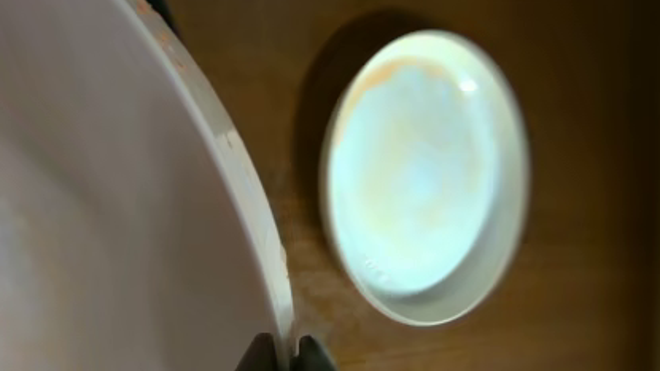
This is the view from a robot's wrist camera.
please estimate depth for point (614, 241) 52.6 centimeters
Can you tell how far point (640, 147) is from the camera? 56.0 centimeters
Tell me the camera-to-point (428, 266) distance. 36.2 centimeters
